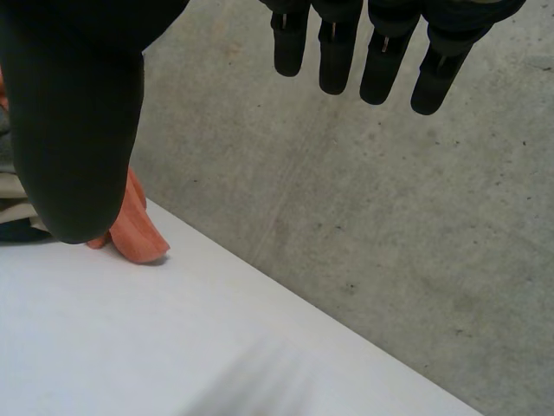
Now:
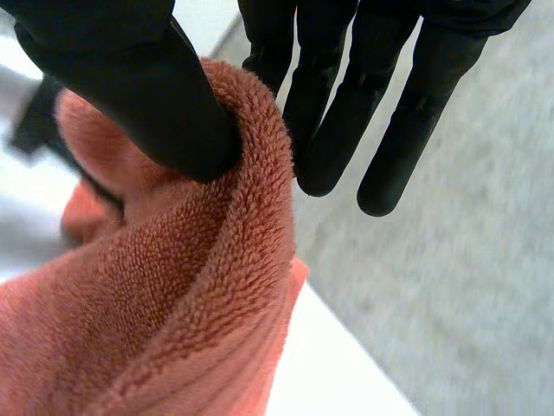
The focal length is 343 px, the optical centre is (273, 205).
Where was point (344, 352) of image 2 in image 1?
[343, 344]
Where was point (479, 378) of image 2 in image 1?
[483, 324]
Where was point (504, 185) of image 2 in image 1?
[449, 122]
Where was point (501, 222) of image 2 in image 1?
[458, 160]
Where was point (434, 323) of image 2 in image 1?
[423, 283]
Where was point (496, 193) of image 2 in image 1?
[444, 132]
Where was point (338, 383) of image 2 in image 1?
[347, 382]
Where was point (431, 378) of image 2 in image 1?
[436, 341]
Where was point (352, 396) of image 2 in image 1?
[366, 391]
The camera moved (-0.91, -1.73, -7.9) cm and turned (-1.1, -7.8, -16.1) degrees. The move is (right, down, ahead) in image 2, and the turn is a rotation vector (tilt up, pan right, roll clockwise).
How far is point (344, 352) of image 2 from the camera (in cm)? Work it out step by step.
In image 1: (343, 344)
Lens distortion: small
Without the rotation = (343, 344) rotated by (1.1, 7.8, 16.1) degrees = (350, 361)
Shift in y = 361 - 352 = 9 px, too small to triangulate
Estimated depth ≈ 67.0 cm
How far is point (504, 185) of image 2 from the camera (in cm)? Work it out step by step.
In image 1: (449, 122)
Lens distortion: small
Without the rotation = (449, 122) rotated by (1.1, 7.8, 16.1) degrees = (532, 171)
Shift in x = 532 - 504 = 28 px
Pixels from centre = 532 - 273 = 259 px
Depth = (focal length · move right - pixels from centre · move ahead) / shift = (343 · (-0.91) - 259 · (-7.9)) / 28 = (-312.13 - (-2046.1)) / 28 = 1733.97 / 28 = 61.9 cm
